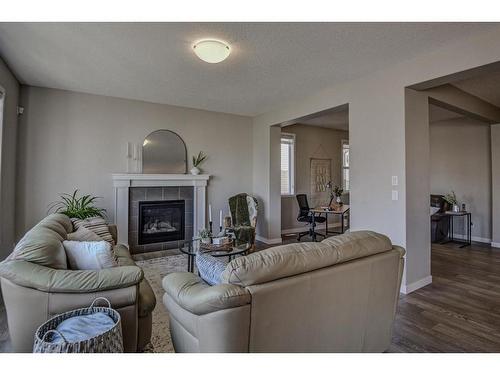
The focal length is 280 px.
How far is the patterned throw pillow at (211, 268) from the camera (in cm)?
168.8
